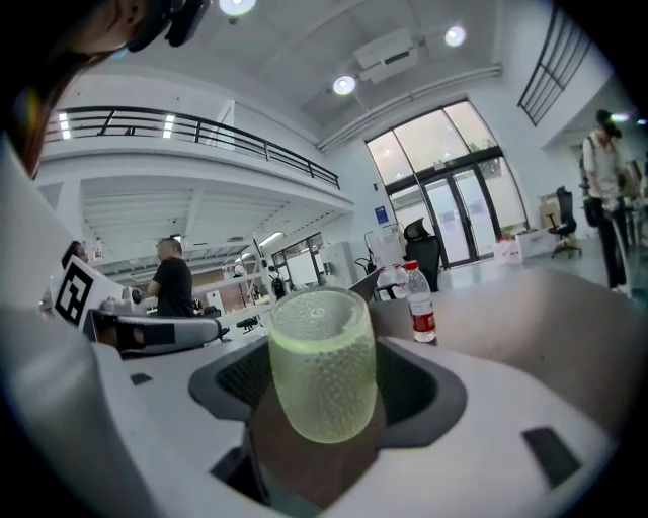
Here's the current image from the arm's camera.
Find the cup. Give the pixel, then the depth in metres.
(321, 364), 0.06 metres
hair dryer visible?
no
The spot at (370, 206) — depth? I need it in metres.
approx. 4.00 metres
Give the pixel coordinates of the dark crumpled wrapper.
I don't see a dark crumpled wrapper.
